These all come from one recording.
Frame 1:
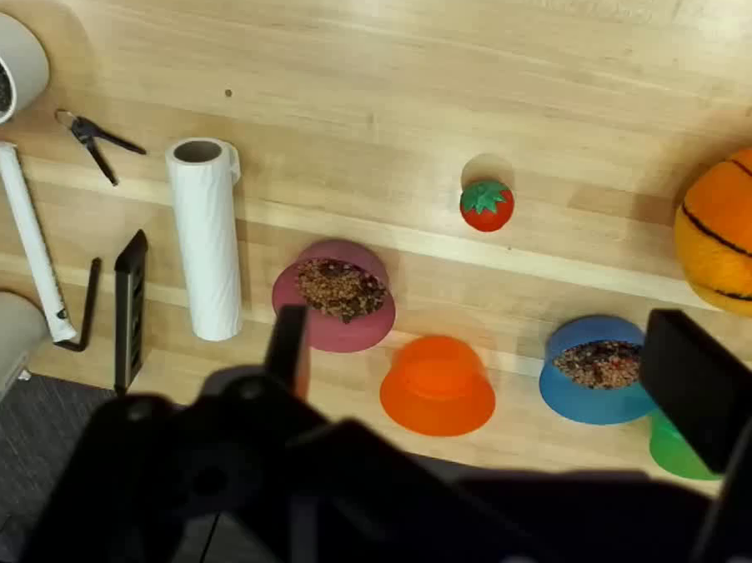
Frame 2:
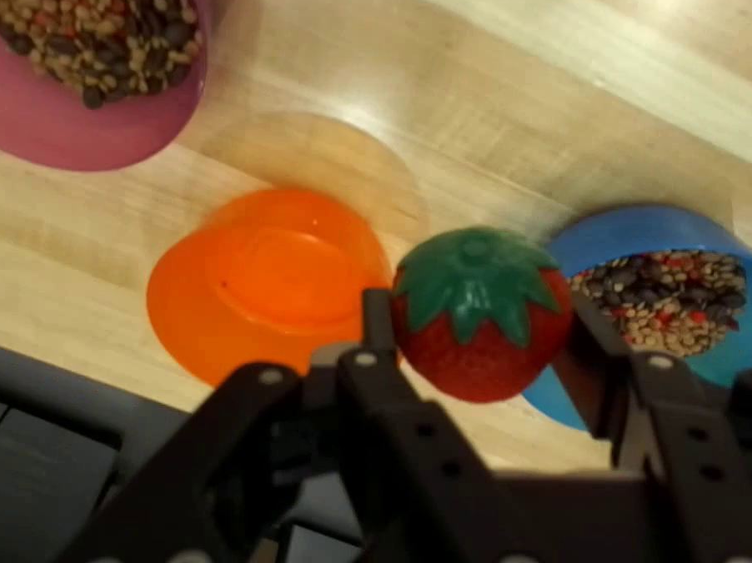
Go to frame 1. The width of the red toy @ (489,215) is 4.4 cm.
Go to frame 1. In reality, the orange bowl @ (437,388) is 12.0 cm wide.
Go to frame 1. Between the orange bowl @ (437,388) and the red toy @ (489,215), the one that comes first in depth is the red toy.
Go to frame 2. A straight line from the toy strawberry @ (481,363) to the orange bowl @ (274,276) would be 19.8 cm long.
